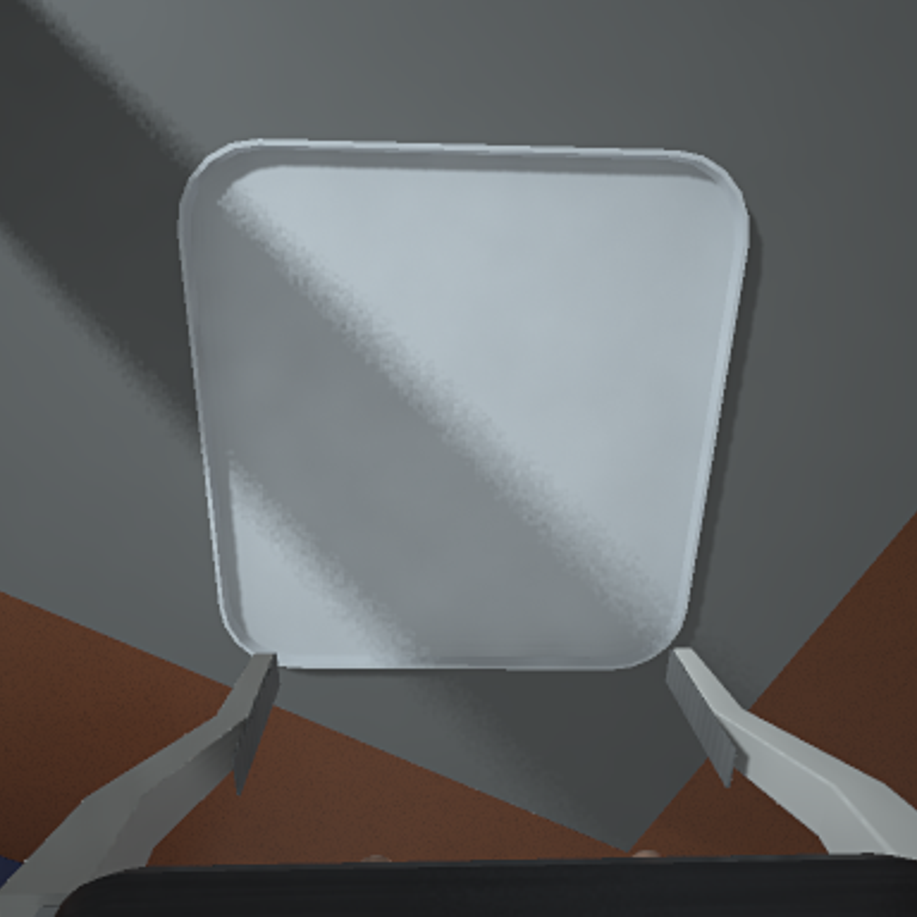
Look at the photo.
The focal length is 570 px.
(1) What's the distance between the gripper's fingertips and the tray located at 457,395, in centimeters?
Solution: From the end effector fingertips to the tray located at 457,395 it is 16.3 cm.
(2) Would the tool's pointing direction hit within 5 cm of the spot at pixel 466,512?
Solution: Yes
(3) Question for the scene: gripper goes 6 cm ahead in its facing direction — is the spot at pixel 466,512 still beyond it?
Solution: Yes
